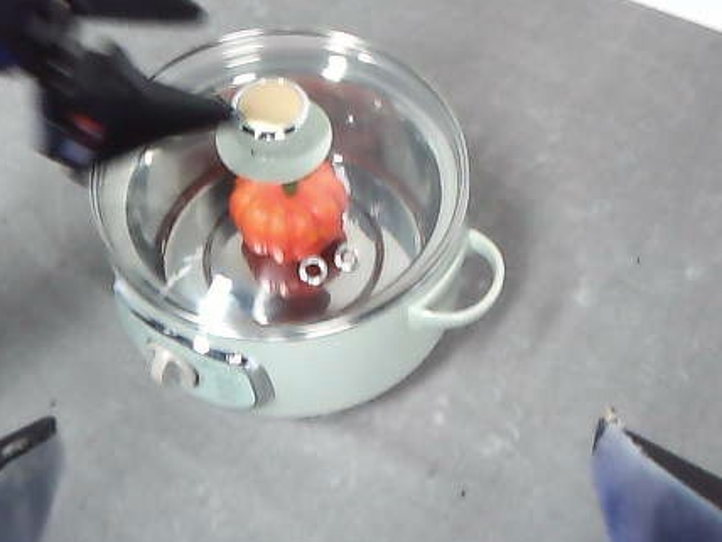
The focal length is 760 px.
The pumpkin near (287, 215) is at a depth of 51 centimetres.
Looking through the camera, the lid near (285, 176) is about 45 centimetres away.
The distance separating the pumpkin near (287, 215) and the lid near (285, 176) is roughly 6 centimetres.
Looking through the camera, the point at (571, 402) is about 55 centimetres away.
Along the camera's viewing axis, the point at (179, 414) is 54 centimetres out.
